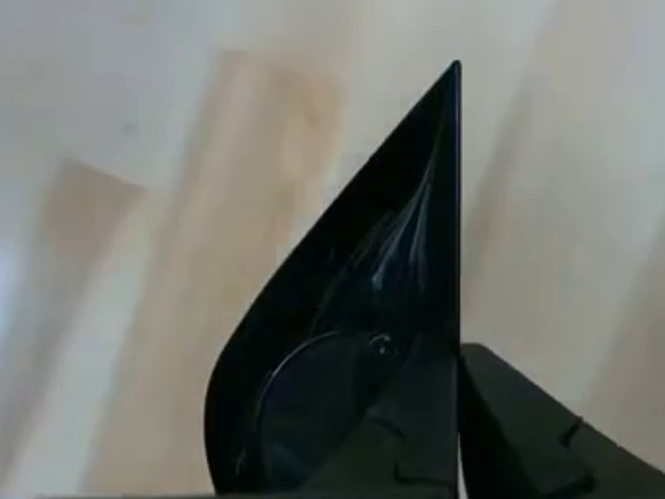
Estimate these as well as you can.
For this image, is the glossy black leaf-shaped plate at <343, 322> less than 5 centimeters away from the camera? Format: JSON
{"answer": false}
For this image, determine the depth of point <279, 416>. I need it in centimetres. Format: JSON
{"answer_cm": 12.1}
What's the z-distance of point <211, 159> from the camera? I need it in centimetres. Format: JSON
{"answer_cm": 19.8}
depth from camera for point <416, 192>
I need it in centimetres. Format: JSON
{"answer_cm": 11.0}
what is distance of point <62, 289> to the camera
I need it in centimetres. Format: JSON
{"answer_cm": 21.8}
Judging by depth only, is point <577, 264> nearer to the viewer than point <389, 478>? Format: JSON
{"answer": false}
